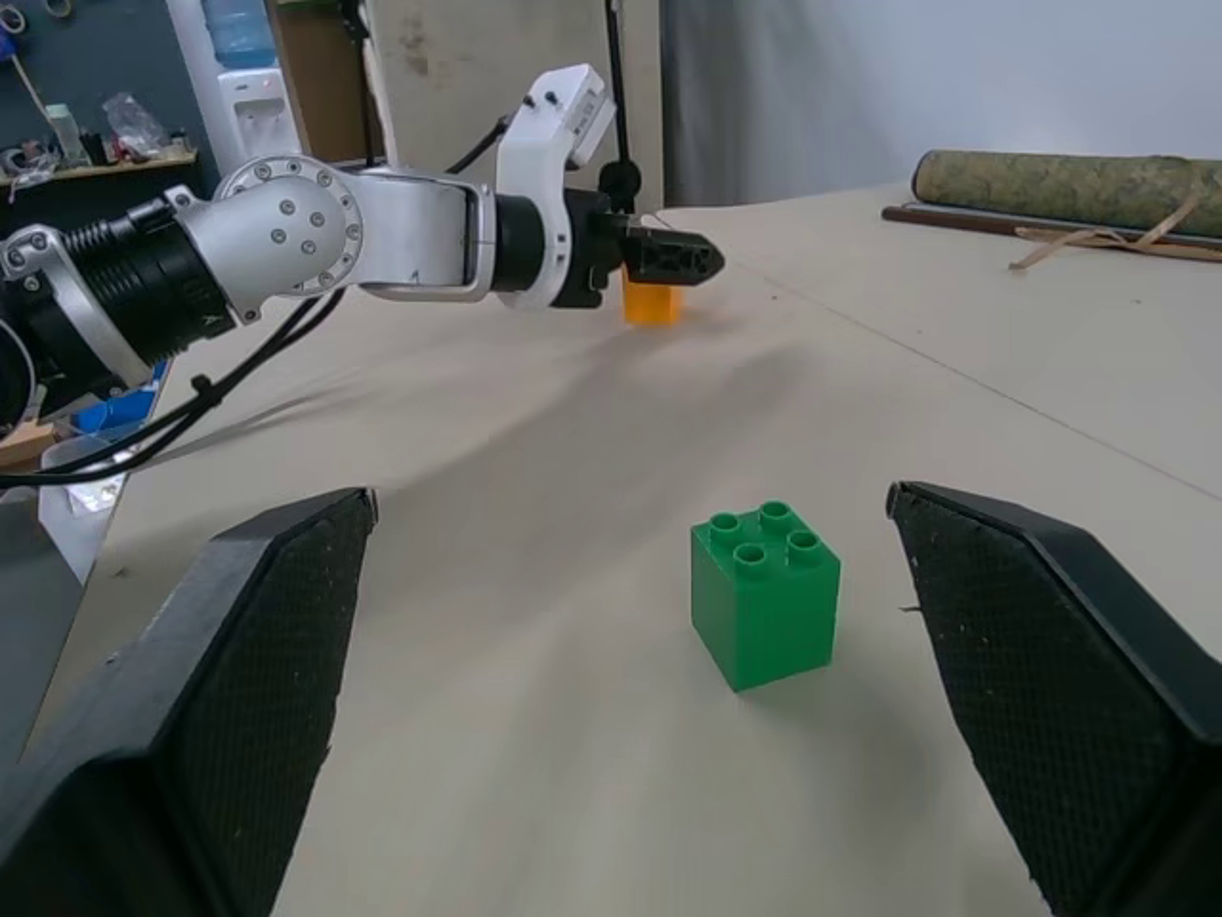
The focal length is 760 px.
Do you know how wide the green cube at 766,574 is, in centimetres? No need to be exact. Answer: 4 centimetres
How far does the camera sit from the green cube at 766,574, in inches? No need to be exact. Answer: 8 inches
